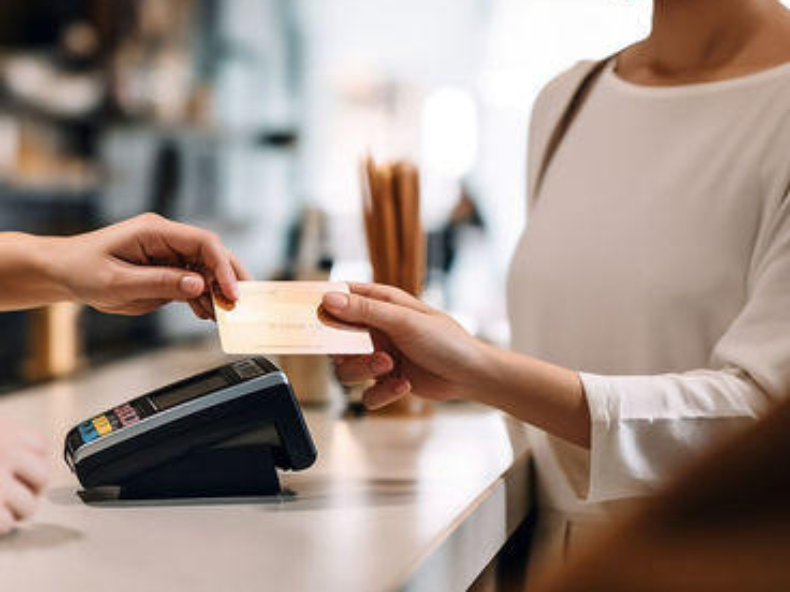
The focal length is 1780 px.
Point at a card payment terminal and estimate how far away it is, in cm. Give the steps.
Pixel: (196, 438)
Opposite edges: (65, 460), (301, 419)
Apparent size = √((301 - 65)² + (460 - 419)²) = 240 px
Real size ≈ 12.9 cm
Distance from the camera = focal length · real size / apparent size = 1780 · 12.9 / 240 = 95.7 cm
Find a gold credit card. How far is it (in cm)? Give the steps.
Pixel: (286, 322)
Opposite edges: (215, 314), (370, 335)
Apparent size = √((370 - 215)² + (335 - 314)²) = 156 px
Real size ≈ 8.6 cm
Distance from the camera = focal length · real size / apparent size = 1780 · 8.6 / 156 = 98.1 cm
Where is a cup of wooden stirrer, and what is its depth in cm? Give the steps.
Pixel: (396, 243)
Opposite edges: (389, 161), (411, 415)
Apparent size = √((411 - 389)² + (415 - 161)²) = 255 px
Real size ≈ 18.5 cm
Distance from the camera = focal length · real size / apparent size = 1780 · 18.5 / 255 = 129.1 cm
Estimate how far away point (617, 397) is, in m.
1.03
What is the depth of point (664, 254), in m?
1.08
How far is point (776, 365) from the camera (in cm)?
100.0
